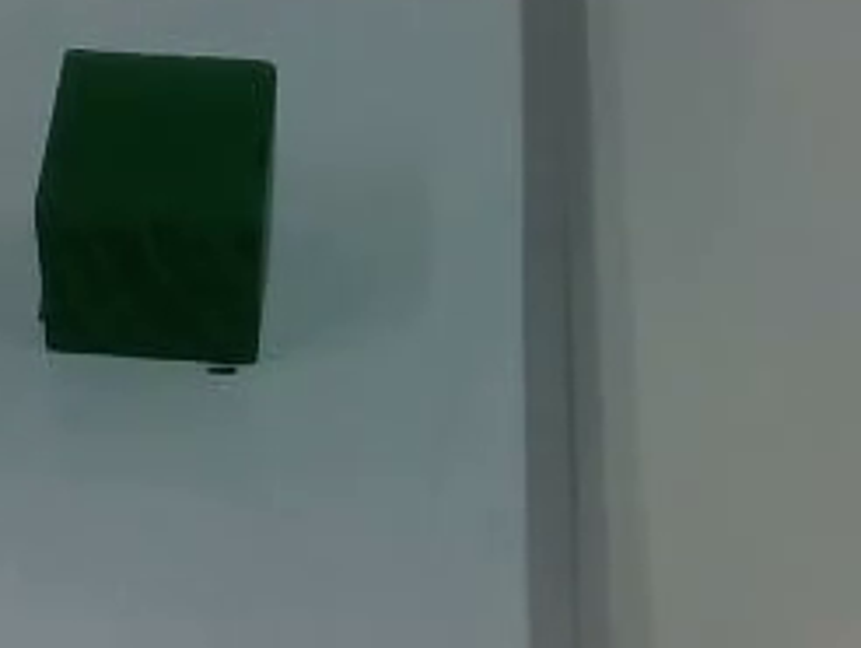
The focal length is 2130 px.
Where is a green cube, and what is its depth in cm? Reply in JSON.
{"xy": [155, 201], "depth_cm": 45.1}
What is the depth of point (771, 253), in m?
0.505
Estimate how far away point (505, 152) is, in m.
0.528
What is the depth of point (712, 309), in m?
0.494
